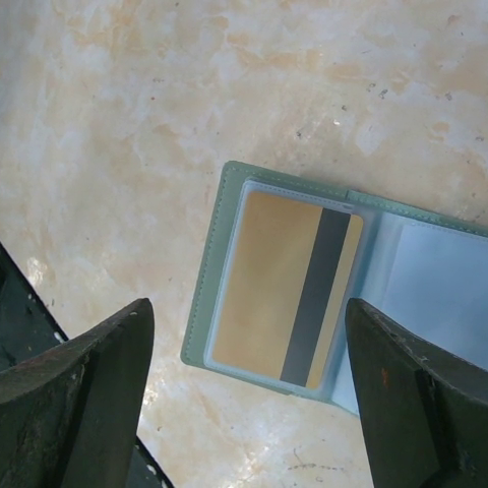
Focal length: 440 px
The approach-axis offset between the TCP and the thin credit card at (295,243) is 51 mm.
